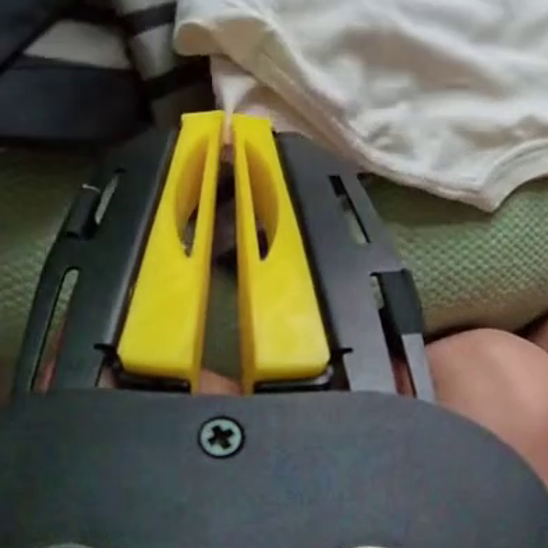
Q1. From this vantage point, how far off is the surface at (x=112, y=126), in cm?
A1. 16.7 cm

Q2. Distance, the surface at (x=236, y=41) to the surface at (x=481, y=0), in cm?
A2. 23.0 cm

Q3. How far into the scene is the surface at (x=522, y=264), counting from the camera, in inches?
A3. 10.5 in

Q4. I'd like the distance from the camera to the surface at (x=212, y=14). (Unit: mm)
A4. 163 mm

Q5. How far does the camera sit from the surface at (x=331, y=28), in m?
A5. 0.186 m

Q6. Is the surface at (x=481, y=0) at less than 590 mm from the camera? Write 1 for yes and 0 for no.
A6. 1

